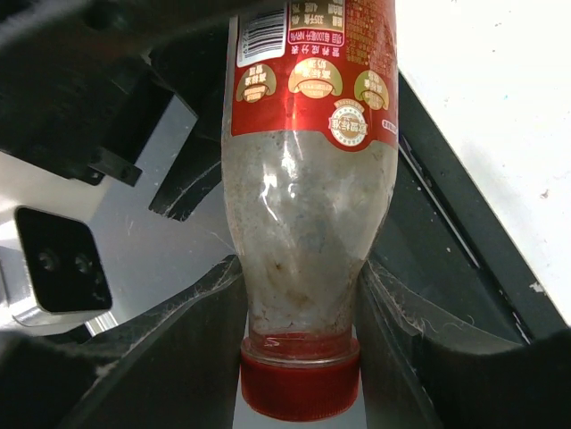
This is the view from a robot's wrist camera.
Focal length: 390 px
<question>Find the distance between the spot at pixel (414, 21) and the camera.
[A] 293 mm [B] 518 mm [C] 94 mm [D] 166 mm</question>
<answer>A</answer>
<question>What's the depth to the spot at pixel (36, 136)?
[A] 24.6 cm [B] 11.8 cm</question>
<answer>B</answer>
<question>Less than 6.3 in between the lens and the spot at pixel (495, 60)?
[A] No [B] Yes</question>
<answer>A</answer>
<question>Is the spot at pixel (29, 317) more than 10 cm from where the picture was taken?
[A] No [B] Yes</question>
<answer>B</answer>
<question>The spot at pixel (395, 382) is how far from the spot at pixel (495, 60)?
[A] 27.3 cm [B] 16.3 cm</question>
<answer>A</answer>
